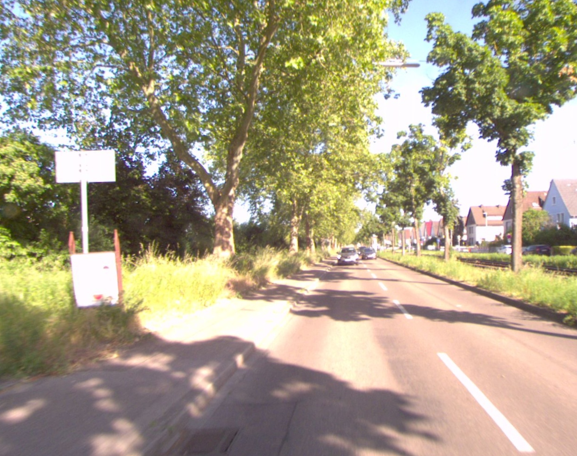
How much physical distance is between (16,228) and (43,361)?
36.0 feet

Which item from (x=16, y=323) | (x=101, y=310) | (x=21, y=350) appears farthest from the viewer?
(x=101, y=310)

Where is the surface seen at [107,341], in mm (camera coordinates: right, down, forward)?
(-2566, 1683, 6564)

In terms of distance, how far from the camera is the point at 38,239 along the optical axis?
49.6 feet

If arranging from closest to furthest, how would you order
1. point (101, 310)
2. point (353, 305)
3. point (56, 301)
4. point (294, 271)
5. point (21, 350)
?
point (21, 350), point (101, 310), point (56, 301), point (353, 305), point (294, 271)

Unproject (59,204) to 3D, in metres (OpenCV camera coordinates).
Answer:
(-7.01, -0.69, 14.63)

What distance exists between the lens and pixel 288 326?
9216mm

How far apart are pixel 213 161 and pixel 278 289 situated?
2242cm

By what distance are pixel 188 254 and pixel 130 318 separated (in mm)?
18847

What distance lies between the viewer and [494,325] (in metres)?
7.89

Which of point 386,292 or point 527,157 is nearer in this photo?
point 527,157

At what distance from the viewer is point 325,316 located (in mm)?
10060

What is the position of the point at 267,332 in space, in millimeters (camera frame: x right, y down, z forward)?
(-322, 1987, 8052)

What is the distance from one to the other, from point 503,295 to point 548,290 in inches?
58.3

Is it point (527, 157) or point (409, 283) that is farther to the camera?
point (409, 283)

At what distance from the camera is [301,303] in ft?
41.9

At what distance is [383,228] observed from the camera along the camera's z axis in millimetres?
63140

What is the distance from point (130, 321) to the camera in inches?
265

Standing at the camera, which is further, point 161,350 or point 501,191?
point 501,191

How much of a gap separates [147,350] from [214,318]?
307cm

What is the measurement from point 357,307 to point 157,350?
5.96 m

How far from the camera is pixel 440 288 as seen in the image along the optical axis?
15.3m

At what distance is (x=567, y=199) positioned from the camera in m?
55.3
